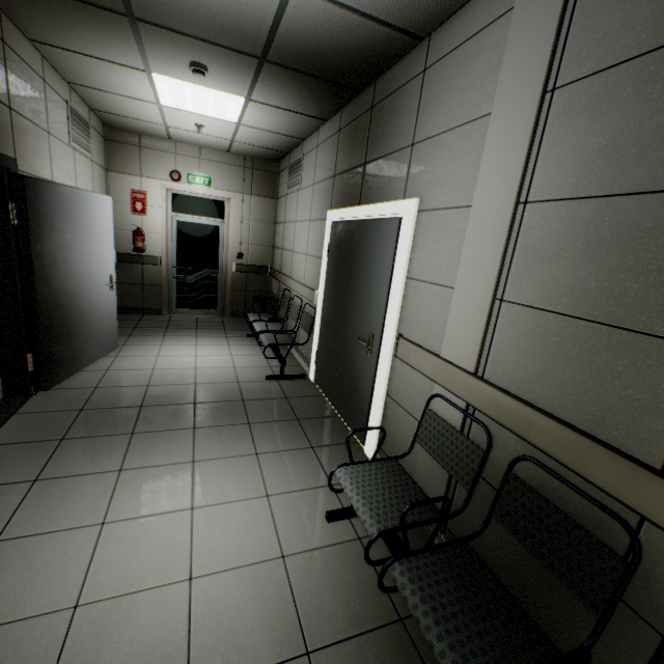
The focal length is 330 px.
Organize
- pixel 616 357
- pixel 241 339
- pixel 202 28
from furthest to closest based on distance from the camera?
pixel 241 339
pixel 202 28
pixel 616 357

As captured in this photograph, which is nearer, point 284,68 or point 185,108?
point 284,68

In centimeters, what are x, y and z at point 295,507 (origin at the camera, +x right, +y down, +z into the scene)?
(-26, 123, 232)

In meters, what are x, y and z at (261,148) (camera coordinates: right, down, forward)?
(-1.24, -3.24, 5.87)

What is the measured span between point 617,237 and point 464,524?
5.54 ft

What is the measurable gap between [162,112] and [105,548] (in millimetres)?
5237

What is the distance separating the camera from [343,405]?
11.5 ft

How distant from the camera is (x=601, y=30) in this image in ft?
4.39

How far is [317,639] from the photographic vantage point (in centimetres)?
156

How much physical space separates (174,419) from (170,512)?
1.18 metres

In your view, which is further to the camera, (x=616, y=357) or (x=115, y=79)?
(x=115, y=79)

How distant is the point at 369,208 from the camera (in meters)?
3.04

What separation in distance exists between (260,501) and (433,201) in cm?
241

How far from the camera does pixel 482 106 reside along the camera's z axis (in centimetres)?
190

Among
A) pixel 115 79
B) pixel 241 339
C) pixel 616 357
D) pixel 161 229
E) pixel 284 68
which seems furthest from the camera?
pixel 161 229

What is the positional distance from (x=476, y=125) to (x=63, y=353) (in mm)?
4318

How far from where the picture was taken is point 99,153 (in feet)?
17.5

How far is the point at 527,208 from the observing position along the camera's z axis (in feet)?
5.33

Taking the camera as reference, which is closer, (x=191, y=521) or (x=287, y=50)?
(x=191, y=521)

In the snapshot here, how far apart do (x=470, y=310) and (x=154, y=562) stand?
2.26 meters

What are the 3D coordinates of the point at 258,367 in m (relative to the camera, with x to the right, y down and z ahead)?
(-1.04, 0.51, 4.72)

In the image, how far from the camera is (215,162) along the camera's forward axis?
21.2 feet

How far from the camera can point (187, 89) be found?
3.75 metres
